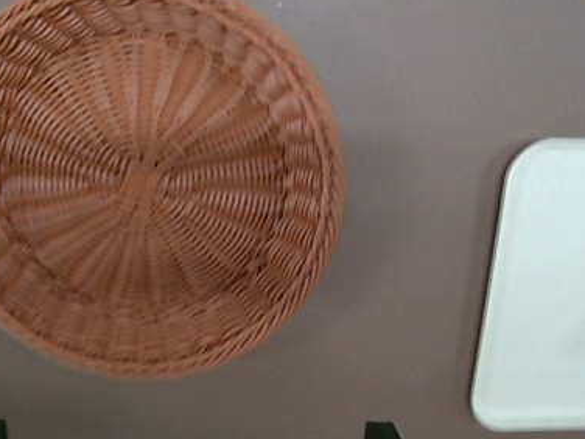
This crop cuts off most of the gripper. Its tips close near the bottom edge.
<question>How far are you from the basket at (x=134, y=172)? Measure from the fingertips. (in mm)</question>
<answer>322</answer>
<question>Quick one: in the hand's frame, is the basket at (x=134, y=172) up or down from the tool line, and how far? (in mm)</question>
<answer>up 51</answer>
